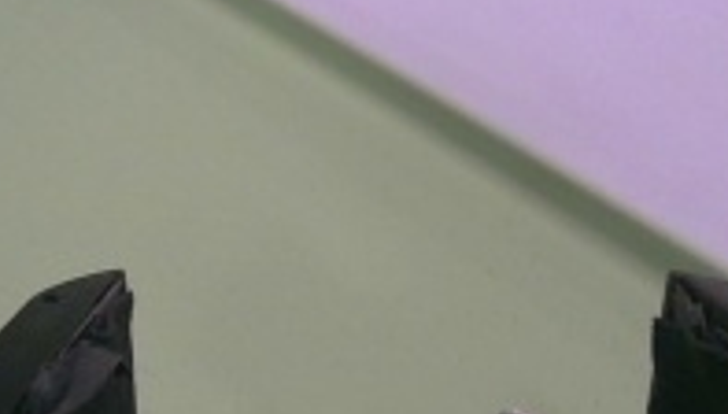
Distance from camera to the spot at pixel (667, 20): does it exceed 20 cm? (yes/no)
Yes

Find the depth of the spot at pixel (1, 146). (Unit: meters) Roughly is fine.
Approximately 0.24 m

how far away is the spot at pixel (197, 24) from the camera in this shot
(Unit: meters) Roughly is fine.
Approximately 0.27 m

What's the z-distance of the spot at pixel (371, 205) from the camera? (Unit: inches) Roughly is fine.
Approximately 9 in

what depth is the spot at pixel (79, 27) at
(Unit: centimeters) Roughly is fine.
Approximately 27 cm

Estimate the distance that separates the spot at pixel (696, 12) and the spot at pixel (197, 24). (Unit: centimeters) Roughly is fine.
Approximately 16 cm

